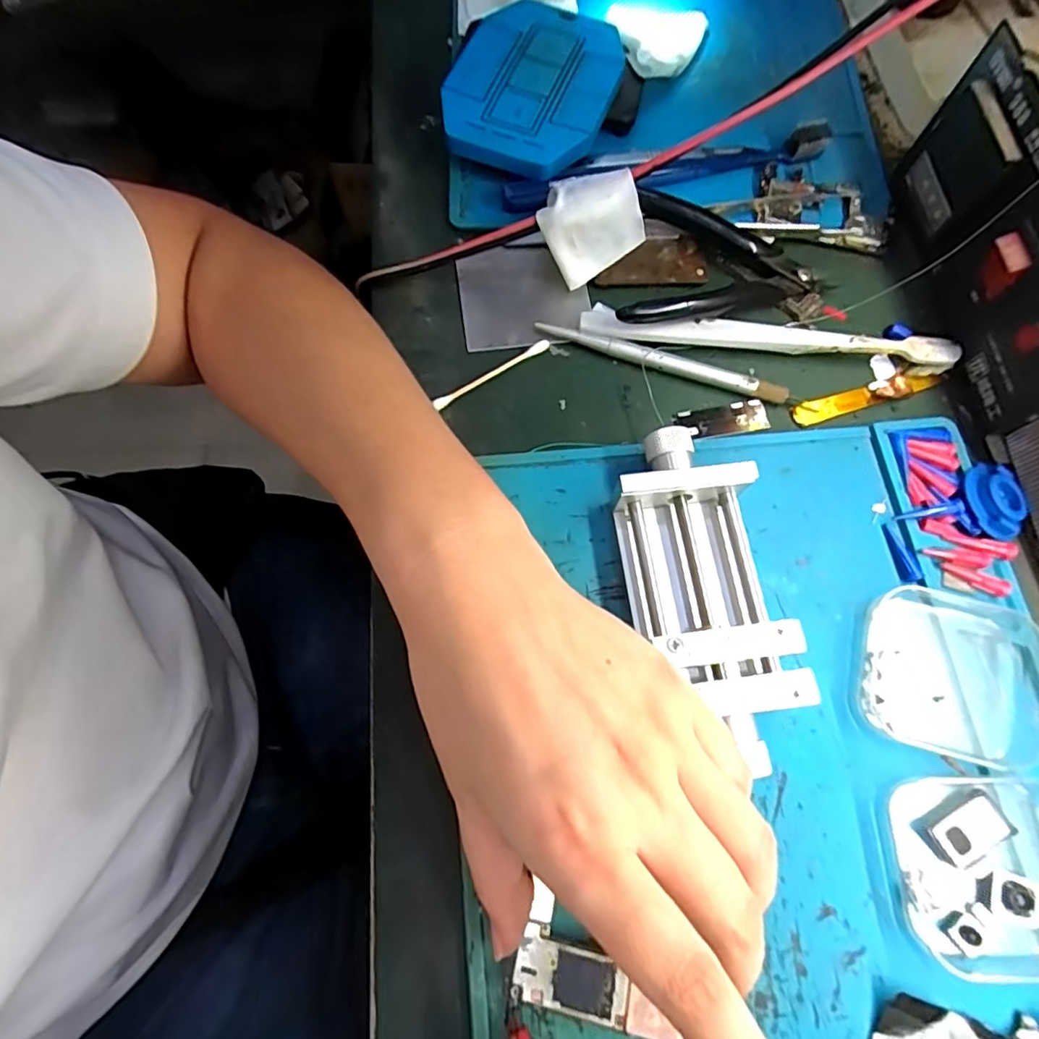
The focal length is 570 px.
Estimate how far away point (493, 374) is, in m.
0.28
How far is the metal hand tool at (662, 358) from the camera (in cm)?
28.2
